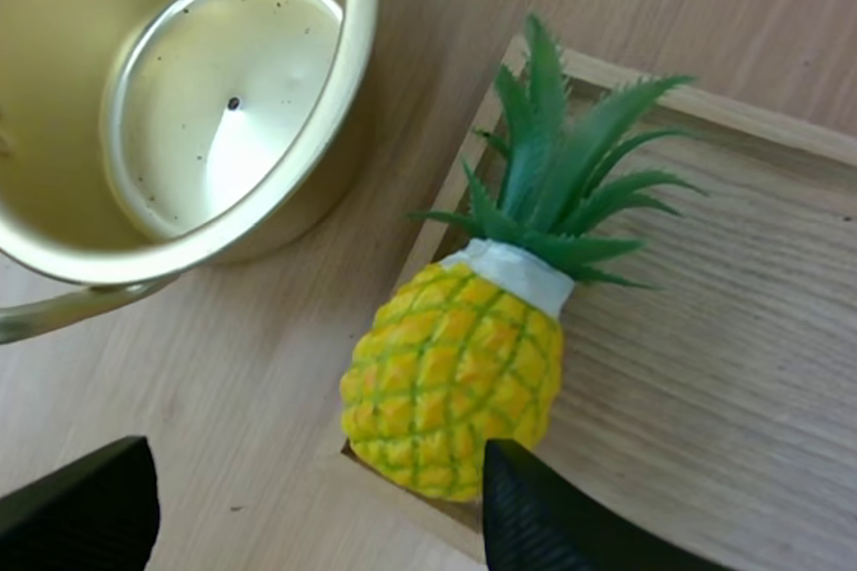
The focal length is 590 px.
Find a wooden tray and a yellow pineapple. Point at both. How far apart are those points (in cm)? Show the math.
Wooden tray: at (754, 331), depth: about 18.2 cm
Yellow pineapple: at (453, 369), depth: about 15.0 cm
Difference across the image: about 9.8 cm
Depth difference = 18.2 - 15.0 = 3.2 cm
Total distance = sqrt(difference across the image^2 + depth difference^2) = sqrt(9.8^2 + 3.2^2) = 10.3 cm
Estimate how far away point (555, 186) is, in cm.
16.0
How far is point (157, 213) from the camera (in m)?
0.25
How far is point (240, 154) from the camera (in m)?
0.24
